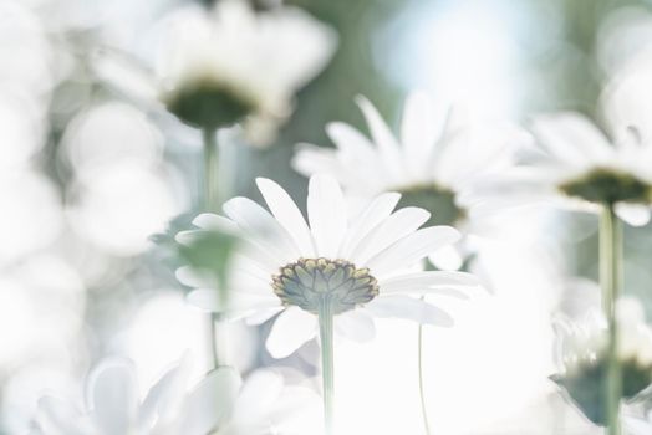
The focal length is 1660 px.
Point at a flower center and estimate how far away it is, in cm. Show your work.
Location: (325, 285)
Endpoints: (273, 282), (377, 287)
Size in pixels = sqrt((377 - 273)^2 + (287 - 282)^2) = 104 px
Physical size ≈ 1.8 cm
Distance = focal length * physical size / size in pixels = 1660 * 1.8 / 104 = 28.7 cm
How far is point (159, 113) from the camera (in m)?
0.413
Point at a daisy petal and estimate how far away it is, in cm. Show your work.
Location: (413, 249)
Endpoints: (368, 267), (457, 230)
Size in pixels = sqrt((457 - 368)^2 + (267 - 230)^2) = 96 px
Physical size ≈ 1.6 cm
Distance = focal length * physical size / size in pixels = 1660 * 1.6 / 96 = 27.7 cm
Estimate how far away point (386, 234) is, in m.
0.280
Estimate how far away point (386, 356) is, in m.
0.325
